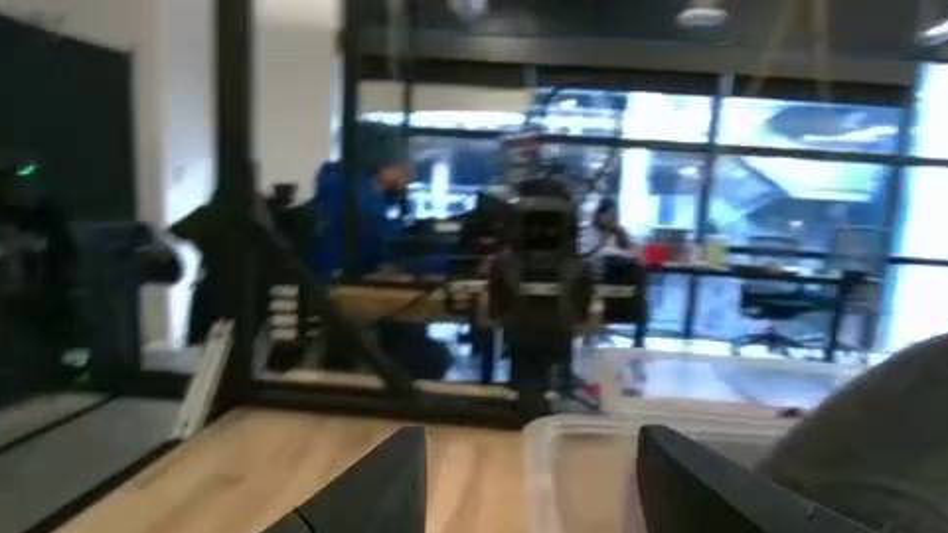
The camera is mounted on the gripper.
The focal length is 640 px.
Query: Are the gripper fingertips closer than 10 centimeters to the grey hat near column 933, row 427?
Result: nope
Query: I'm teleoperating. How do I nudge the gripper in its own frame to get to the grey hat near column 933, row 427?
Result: right by 16.4 centimeters, down by 5.8 centimeters, forward by 12.9 centimeters
